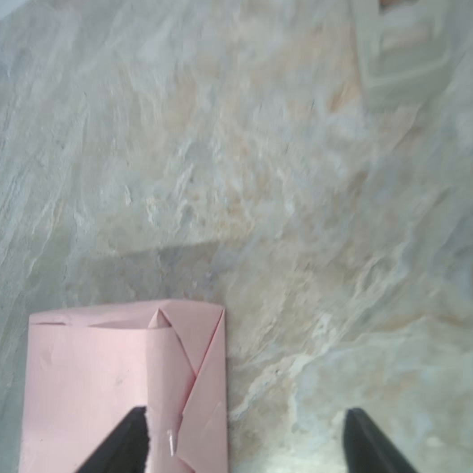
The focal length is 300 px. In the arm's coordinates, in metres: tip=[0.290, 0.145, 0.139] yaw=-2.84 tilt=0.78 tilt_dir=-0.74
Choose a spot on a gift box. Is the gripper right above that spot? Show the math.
Gift box: at (112, 358)
Where the gripper would land: (325, 363)
Offset right in the picture ≈ -0.105 m
Offset up in the picture ≈ 0.008 m
Picture right, in the arm's axes = (cos(yaw), sin(yaw)) = (cos(-2.84), sin(-2.84)) = (-0.955, -0.297)
Picture up, in the arm's axes = (-sin(yaw), cos(yaw)) = (0.297, -0.955)
Move = offset right × picture right + offset up × picture up = -0.105 × (-0.955, -0.297) + 0.008 × (0.297, -0.955) = (0.103, 0.024) m
New position = tip + move = (0.290, 0.145) + (0.103, 0.024) = (0.393, 0.169) m
Length of the move = √(0.103² + 0.024²) = 0.106 m
Lined up (within 0.02 m)? 0.106 ≥ 0.02, so no
